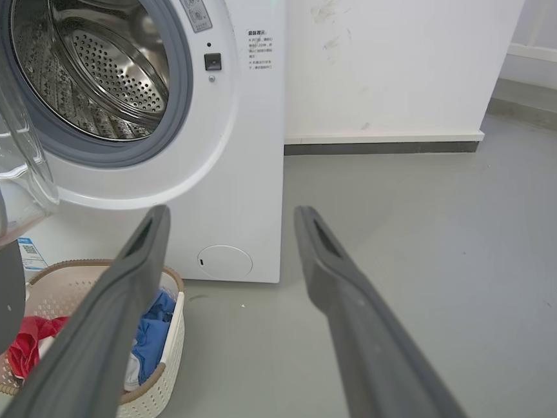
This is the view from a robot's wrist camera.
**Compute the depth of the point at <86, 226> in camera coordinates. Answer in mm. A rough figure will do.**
The camera is 585 millimetres from the point at <86, 226>.

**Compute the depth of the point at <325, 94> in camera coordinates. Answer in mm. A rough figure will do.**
The camera is 1034 millimetres from the point at <325, 94>.

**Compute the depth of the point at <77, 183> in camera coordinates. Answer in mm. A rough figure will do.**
The camera is 537 millimetres from the point at <77, 183>.

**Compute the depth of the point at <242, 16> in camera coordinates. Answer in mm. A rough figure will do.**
The camera is 368 millimetres from the point at <242, 16>.

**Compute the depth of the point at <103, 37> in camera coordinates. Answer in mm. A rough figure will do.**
The camera is 706 millimetres from the point at <103, 37>.

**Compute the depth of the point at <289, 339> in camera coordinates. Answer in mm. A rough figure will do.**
The camera is 636 millimetres from the point at <289, 339>.

